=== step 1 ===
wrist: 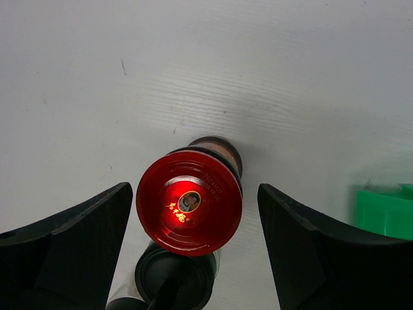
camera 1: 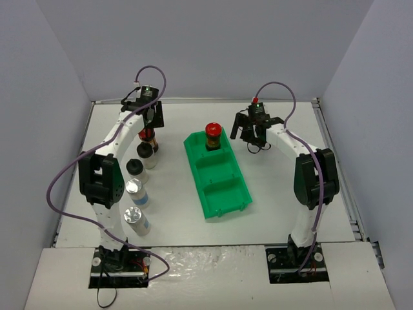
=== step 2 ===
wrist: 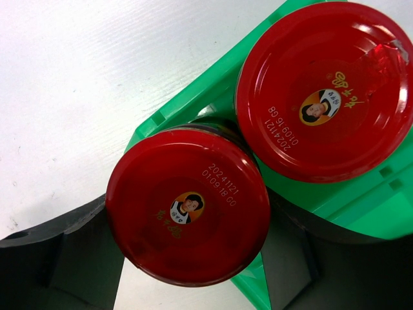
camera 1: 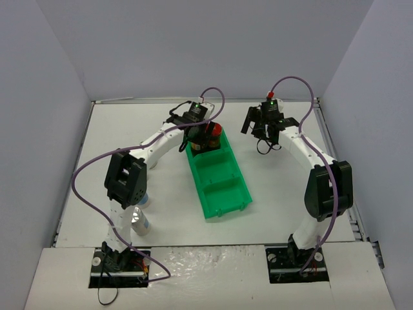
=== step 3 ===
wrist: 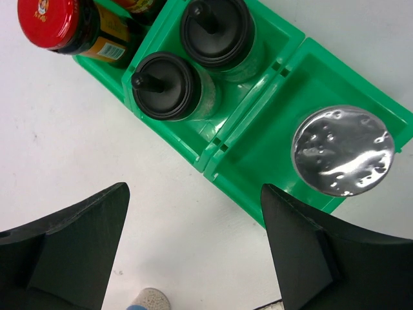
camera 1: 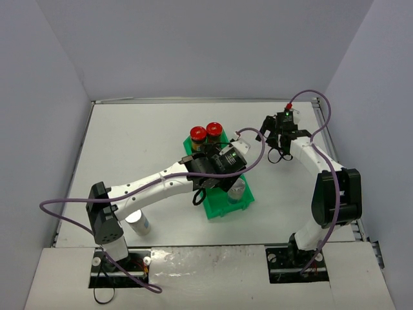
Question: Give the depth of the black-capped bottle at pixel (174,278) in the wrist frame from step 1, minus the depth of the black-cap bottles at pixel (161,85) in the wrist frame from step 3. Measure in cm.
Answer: -3.1 centimeters

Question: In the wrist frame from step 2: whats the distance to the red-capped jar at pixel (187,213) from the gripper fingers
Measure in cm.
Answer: 4.8 centimeters

